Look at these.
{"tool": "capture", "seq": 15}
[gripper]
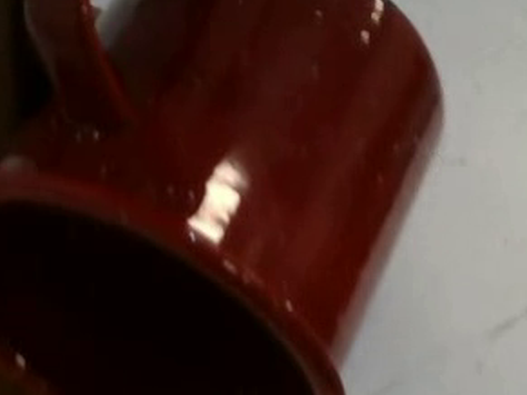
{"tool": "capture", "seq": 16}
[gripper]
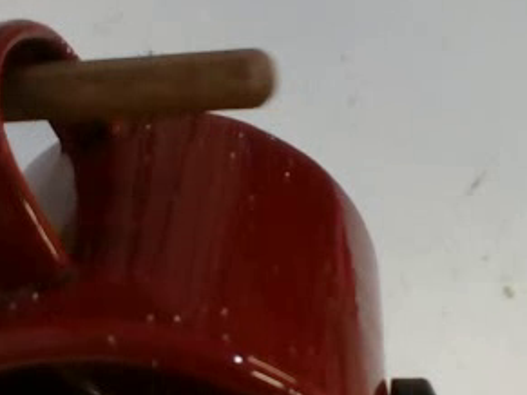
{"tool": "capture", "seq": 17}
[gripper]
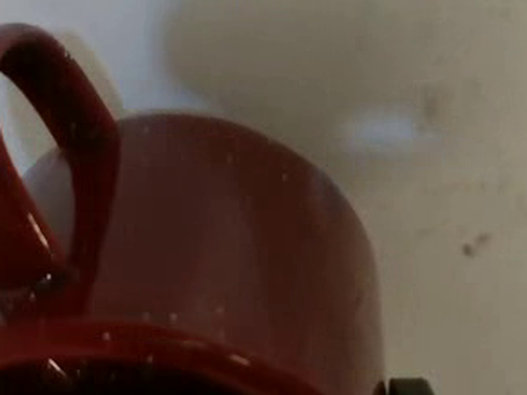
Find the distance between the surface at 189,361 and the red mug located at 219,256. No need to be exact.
25 millimetres
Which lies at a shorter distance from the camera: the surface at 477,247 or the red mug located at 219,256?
the red mug located at 219,256
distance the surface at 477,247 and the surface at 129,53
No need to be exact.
88 millimetres
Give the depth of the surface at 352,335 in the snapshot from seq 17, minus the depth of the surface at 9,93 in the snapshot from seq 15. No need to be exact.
-62 millimetres
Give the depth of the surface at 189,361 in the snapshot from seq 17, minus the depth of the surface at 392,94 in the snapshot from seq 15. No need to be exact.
-119 millimetres
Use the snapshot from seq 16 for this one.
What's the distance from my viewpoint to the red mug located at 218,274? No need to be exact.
147 millimetres
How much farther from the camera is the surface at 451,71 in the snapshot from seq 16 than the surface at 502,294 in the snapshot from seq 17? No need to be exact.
203 millimetres
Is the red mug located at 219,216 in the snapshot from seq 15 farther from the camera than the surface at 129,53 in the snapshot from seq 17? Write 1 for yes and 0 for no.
0
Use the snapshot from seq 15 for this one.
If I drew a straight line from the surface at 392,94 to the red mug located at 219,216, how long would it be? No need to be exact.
62 millimetres
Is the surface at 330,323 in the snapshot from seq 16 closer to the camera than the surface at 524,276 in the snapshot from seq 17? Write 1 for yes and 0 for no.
1
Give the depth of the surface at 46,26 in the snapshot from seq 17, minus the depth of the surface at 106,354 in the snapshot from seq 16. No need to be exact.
119 millimetres
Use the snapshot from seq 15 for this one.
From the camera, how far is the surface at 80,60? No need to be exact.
202 millimetres
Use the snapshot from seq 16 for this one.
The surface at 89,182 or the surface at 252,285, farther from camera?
the surface at 89,182
